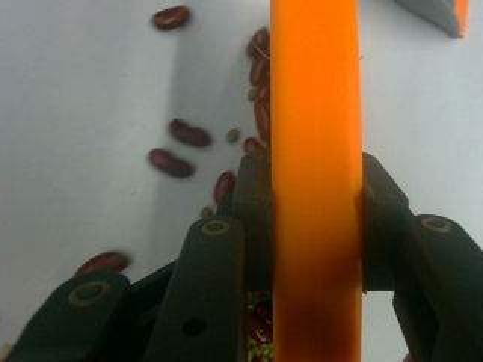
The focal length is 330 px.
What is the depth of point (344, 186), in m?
0.066
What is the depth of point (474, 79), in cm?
19.7
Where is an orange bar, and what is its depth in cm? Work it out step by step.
Pixel: (316, 139)
Edges: (272, 181), (361, 181)
Apparent size = 361 - 272 = 89 px
Physical size: about 1.8 cm
Distance from the camera = focal length * physical size / apparent size = 330 * 1.8 / 89 = 6.7 cm
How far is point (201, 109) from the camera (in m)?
0.132
